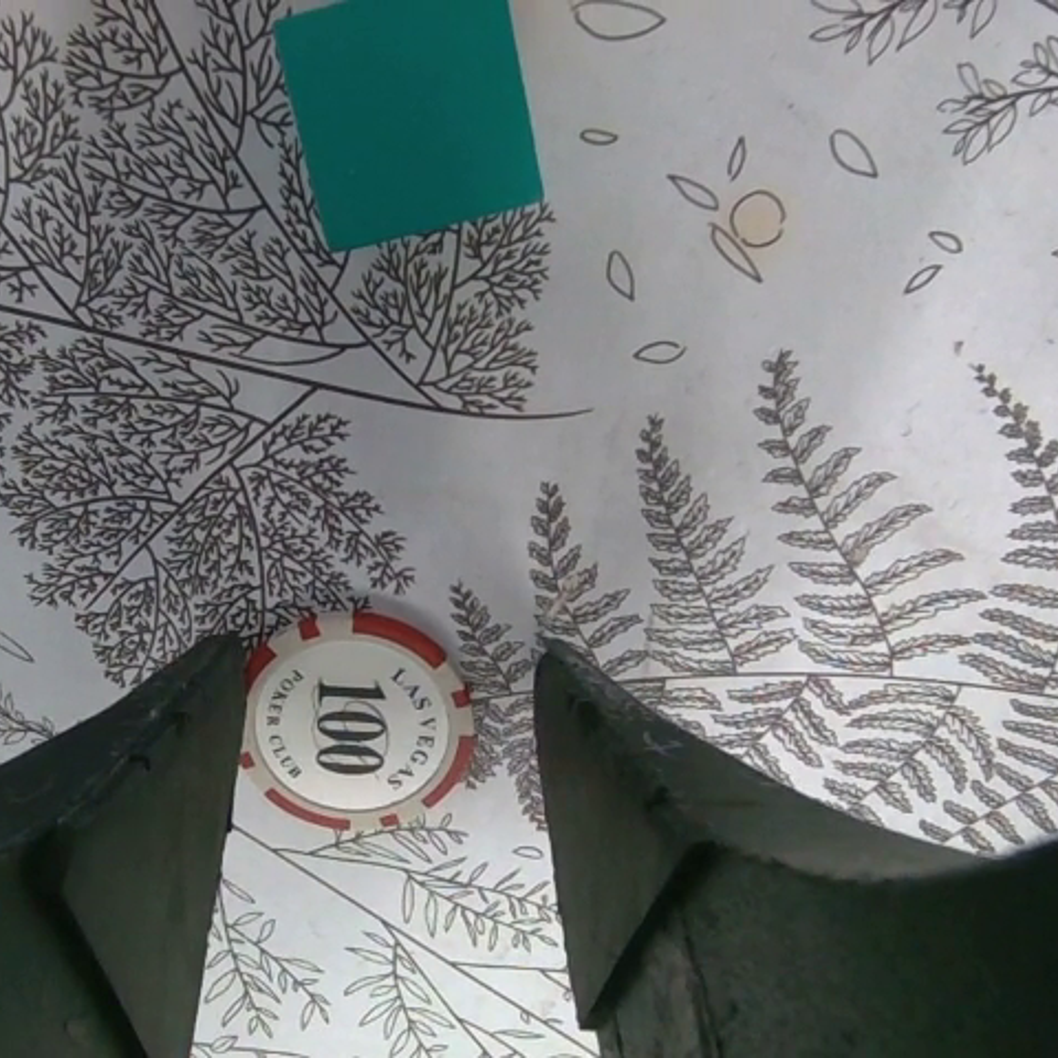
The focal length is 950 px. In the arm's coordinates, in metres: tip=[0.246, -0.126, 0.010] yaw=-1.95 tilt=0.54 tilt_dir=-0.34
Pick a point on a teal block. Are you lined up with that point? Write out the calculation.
Teal block: at (406, 89)
Going straight down, the gripper lands at: (381, 650)
Offset right in the image ~ 0.004 m
Offset up in the image ~ 0.079 m
Image right, in the arm's axes = (cos(yaw), sin(yaw)) = (cos(-1.95), sin(-1.95)) = (-0.370, -0.929)
Image up, in the arm's axes = (-sin(yaw), cos(yaw)) = (0.929, -0.370)
Move = offset right * image right + offset up * image up = 0.004 * (-0.370, -0.929) + 0.079 * (0.929, -0.370) = (0.072, -0.033) m
Target = tip + move = (0.246, -0.126) + (0.072, -0.033) = (0.318, -0.159) m
Length of the move = sqrt(0.072**2 + (-0.033)**2) = 0.079 m
Lined up (within 0.02 m)? 0.079 >= 0.02, so no
